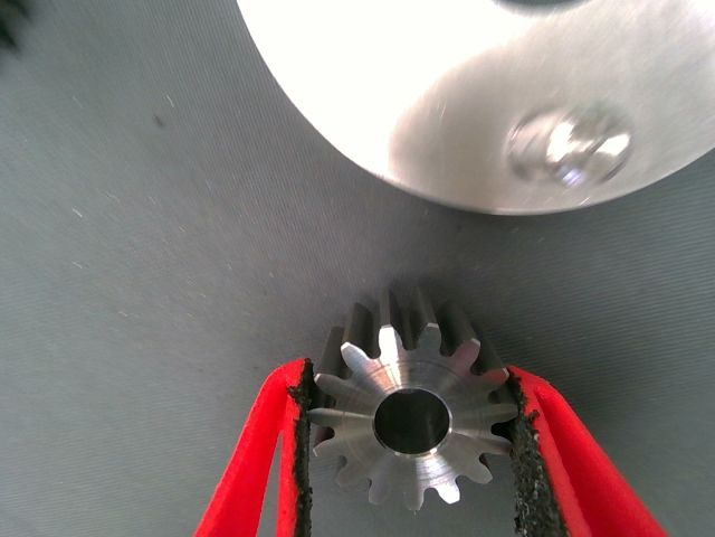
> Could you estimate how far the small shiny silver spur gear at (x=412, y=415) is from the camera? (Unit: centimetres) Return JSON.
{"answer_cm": 8.6}
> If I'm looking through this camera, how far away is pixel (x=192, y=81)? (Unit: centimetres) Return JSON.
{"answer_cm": 10.4}
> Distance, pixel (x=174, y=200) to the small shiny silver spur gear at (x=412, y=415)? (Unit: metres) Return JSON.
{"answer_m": 0.079}
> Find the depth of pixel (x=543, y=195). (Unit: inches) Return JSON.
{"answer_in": 4.0}
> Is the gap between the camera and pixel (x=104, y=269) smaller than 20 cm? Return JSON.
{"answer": true}
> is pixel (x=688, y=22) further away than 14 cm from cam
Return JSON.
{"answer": false}
